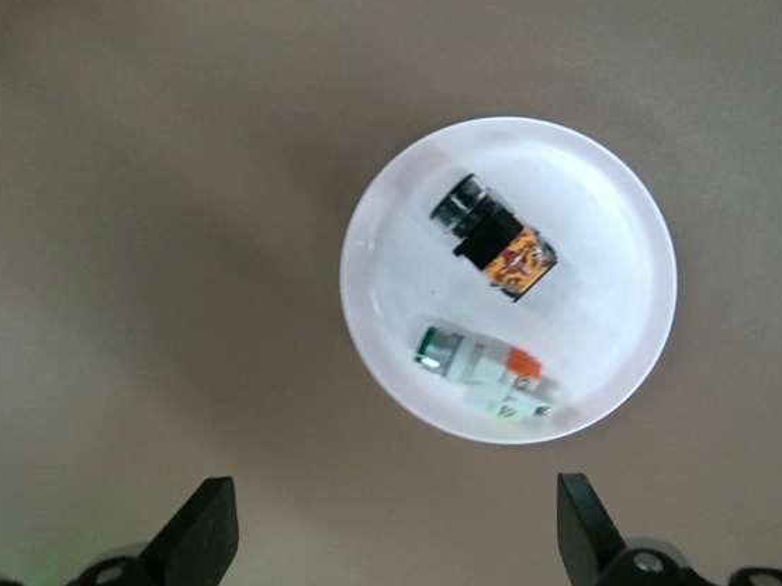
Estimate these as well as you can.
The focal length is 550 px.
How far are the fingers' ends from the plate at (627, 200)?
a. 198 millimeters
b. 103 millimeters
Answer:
a
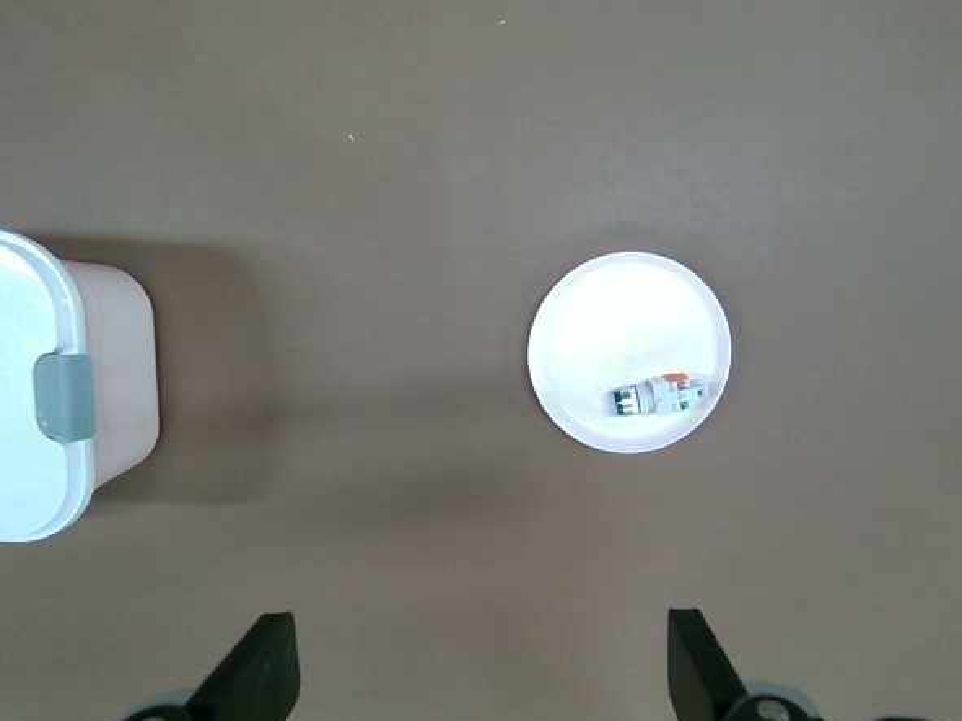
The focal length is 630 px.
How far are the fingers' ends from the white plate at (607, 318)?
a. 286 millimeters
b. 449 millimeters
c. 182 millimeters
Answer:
b
